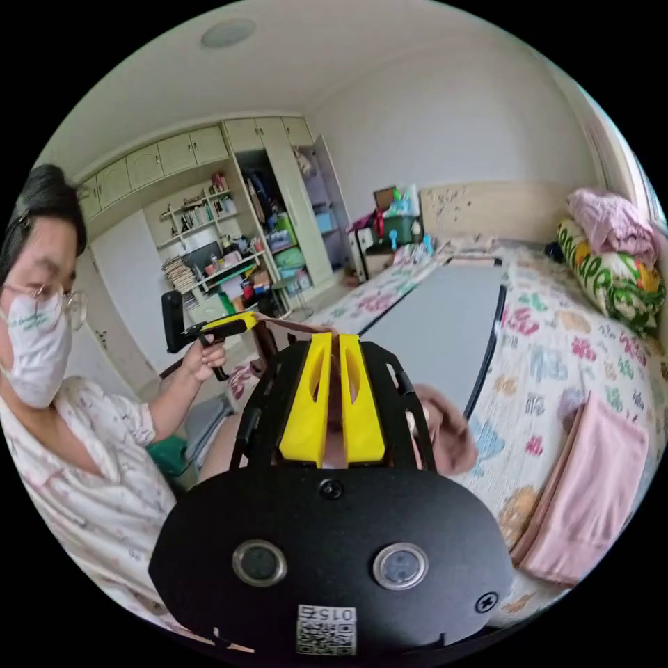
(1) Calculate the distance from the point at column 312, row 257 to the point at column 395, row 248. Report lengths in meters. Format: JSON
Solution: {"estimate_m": 1.58}
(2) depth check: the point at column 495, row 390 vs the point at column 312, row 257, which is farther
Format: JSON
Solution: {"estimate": "point at column 312, row 257"}
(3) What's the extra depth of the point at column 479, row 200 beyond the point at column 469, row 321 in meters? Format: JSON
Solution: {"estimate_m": 0.81}
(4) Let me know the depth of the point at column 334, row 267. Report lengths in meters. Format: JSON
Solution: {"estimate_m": 4.06}
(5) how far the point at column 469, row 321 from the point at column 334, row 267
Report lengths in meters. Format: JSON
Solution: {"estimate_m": 3.59}
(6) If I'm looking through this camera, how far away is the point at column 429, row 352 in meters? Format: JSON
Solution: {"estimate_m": 0.75}
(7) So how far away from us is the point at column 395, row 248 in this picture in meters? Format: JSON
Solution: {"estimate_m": 2.44}
